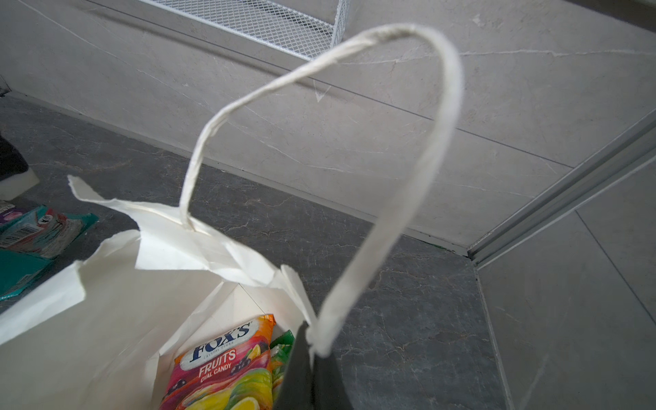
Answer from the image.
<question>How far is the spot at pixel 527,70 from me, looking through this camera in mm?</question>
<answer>301</answer>
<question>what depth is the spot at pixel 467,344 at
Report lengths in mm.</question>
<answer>392</answer>
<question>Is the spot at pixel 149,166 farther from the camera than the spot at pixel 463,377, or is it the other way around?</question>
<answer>spot at pixel 149,166</answer>
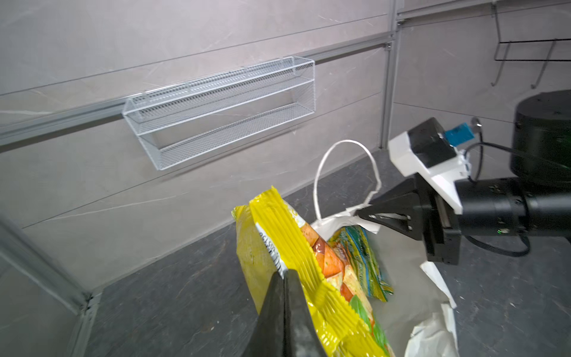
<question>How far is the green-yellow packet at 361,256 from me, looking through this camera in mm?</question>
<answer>355</answer>
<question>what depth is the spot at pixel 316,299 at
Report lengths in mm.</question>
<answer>90</answer>
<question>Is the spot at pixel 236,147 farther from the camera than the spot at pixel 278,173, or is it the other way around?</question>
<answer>spot at pixel 278,173</answer>
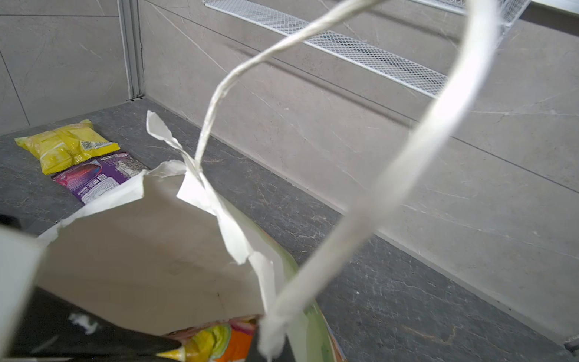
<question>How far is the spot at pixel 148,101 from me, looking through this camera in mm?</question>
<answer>711</answer>
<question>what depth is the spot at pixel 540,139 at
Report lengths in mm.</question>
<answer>405</answer>
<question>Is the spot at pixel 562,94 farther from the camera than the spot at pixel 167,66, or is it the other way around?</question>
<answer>spot at pixel 167,66</answer>
